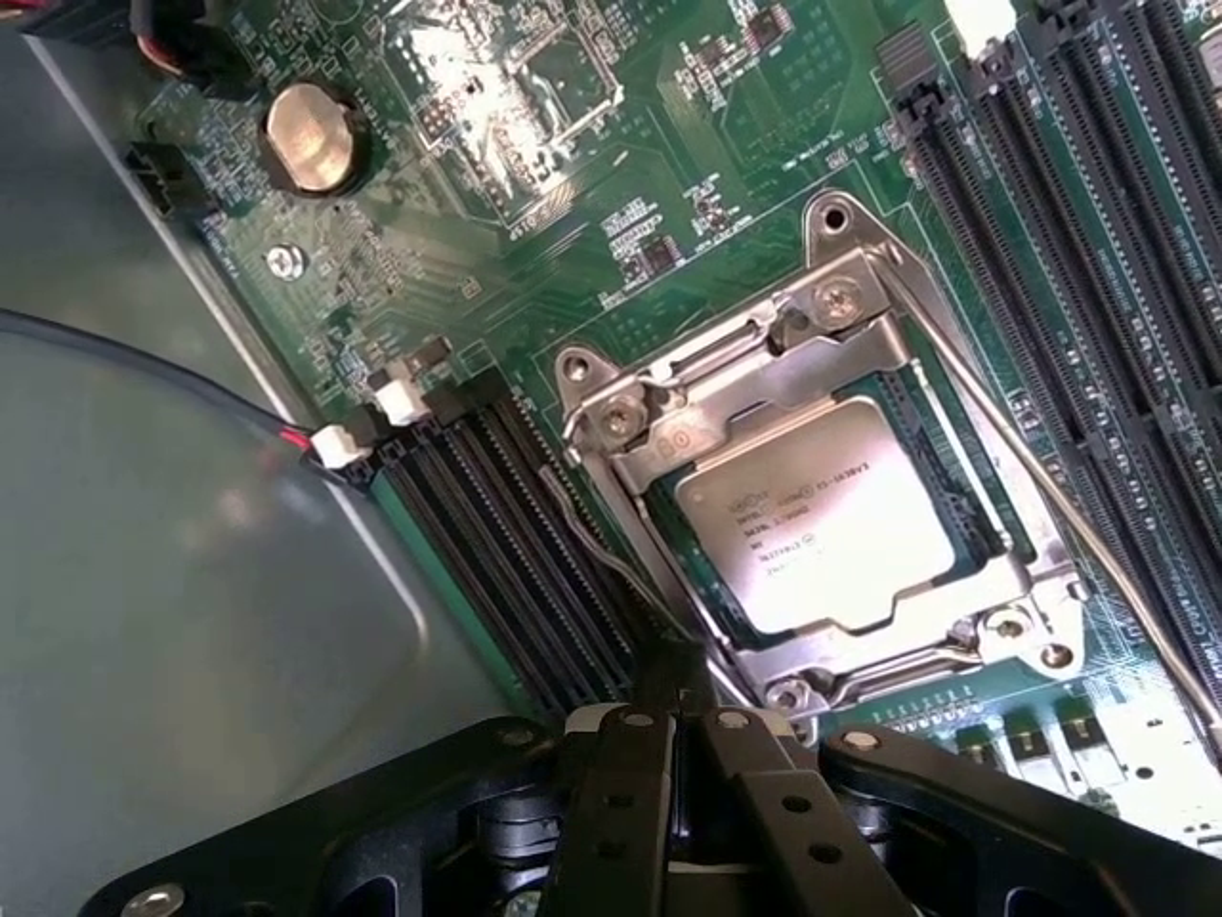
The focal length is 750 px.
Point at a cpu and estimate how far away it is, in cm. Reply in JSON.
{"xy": [818, 516], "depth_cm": 14.3}
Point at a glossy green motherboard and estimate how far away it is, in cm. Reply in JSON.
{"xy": [632, 211], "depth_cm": 14.1}
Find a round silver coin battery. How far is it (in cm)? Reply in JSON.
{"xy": [312, 136], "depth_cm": 14.9}
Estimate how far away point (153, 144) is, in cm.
15.9
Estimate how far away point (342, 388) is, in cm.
17.5
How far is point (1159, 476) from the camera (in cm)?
12.7
